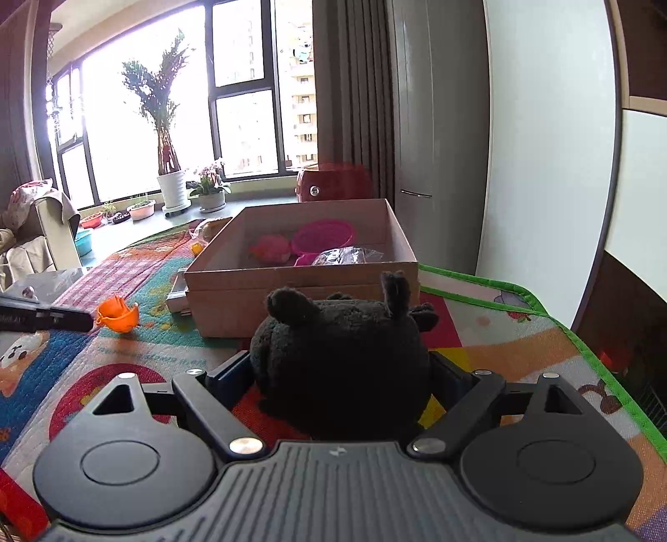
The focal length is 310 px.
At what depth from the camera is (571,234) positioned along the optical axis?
0.380 m

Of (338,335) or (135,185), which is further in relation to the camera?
(135,185)

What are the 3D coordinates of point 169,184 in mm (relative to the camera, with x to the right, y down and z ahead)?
(-1644, -947, 2585)

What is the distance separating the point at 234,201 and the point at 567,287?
116.53 inches

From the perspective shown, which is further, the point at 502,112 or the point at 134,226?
the point at 134,226

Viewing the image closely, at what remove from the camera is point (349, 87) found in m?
1.038

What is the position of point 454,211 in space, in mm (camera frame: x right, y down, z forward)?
(386, -235, 974)

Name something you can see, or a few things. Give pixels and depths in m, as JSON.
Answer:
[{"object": "box", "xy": [300, 277], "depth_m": 0.240}, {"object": "black plush toy", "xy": [340, 359], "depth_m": 0.094}]

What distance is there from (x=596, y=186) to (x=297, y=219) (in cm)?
42.8

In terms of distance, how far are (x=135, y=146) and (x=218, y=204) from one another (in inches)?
55.39

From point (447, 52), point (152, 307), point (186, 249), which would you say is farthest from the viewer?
point (447, 52)

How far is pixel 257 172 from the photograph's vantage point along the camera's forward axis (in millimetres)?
3039

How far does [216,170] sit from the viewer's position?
2.749 m

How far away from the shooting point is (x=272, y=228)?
41.8cm

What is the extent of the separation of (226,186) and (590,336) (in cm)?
302.5

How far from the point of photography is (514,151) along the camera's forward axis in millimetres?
536

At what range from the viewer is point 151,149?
9.020ft

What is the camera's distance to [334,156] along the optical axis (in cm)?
119.5
